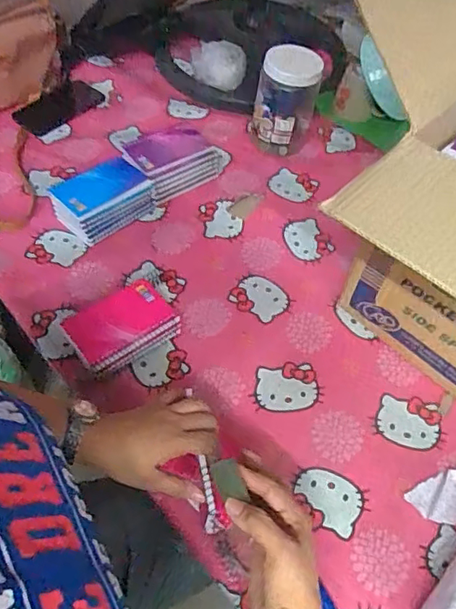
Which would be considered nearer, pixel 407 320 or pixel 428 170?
pixel 428 170

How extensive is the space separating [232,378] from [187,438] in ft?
0.600

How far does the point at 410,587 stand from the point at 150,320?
42.1 centimetres

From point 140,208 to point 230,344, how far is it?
0.872ft

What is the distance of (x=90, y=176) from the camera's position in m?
0.802

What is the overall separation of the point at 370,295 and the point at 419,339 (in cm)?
8.2

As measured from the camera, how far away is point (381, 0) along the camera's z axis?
0.537 m

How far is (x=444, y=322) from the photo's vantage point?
63.5 centimetres

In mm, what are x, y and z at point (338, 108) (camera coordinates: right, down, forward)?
(211, -375, 1026)

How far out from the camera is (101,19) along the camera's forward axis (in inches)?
41.76

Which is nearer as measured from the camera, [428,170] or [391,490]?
[428,170]

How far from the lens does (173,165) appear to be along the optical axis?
2.685 feet

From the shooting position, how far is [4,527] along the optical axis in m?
0.281

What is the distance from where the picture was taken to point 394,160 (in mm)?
519

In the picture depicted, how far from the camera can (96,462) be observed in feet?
1.627

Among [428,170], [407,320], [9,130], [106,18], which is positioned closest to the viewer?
[428,170]

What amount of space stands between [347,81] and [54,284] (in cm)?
66.4

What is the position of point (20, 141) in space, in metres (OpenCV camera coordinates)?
(-0.358, -0.281, 0.911)

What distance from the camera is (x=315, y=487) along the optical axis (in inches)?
24.37

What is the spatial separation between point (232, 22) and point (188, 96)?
195 mm

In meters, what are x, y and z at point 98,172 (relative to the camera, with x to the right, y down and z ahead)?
(-0.199, -0.202, 0.810)

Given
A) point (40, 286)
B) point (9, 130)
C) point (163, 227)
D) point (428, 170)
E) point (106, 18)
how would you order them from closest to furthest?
point (428, 170)
point (40, 286)
point (163, 227)
point (9, 130)
point (106, 18)
